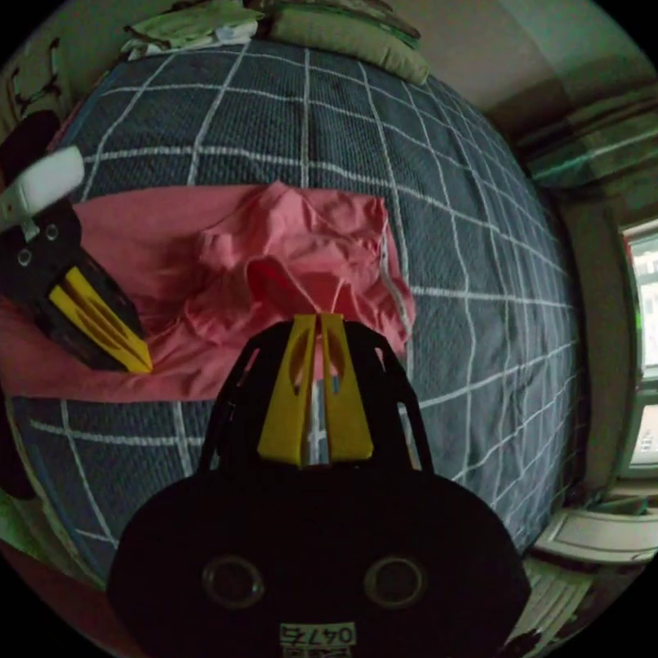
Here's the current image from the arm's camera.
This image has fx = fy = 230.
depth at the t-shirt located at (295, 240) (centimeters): 27.2
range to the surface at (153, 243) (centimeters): 21.2
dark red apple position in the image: dark red apple not visible
